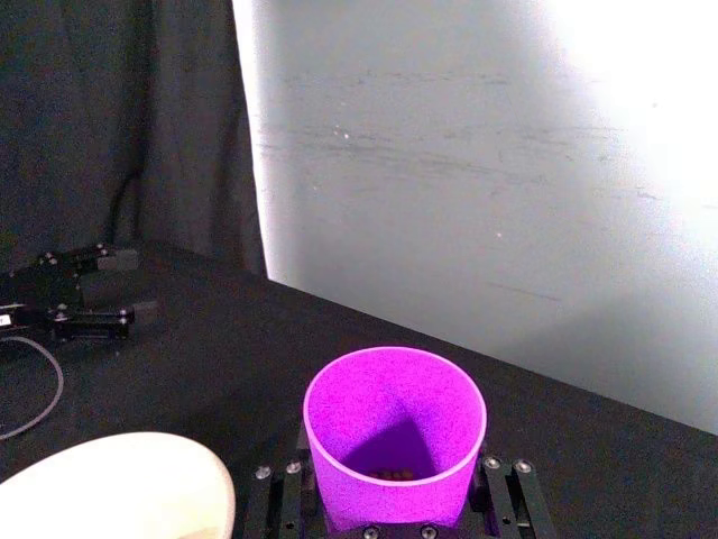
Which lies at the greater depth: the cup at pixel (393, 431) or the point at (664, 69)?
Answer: point at (664, 69)
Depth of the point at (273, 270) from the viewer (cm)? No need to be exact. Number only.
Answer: 112
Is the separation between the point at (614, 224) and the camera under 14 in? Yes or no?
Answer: no
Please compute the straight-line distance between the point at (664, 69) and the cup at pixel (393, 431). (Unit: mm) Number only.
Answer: 612
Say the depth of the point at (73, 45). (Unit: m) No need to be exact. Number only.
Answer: 0.70
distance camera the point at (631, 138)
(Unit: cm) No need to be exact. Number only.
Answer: 58
